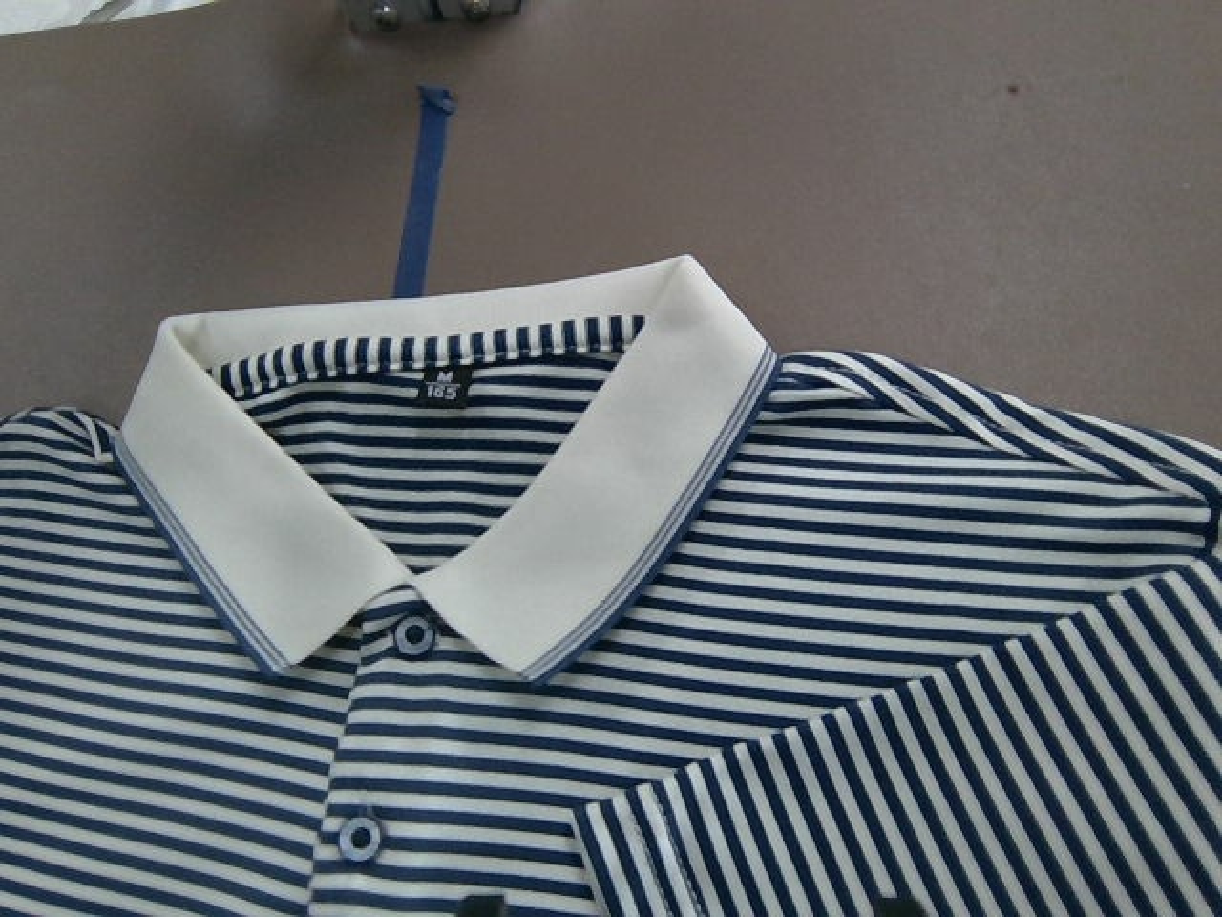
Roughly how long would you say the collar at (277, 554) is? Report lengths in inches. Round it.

6 in.

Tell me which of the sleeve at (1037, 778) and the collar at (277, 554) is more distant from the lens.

The collar.

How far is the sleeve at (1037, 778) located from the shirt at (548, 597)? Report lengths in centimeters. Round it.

12 cm.

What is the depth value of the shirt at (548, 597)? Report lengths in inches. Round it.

9 in.

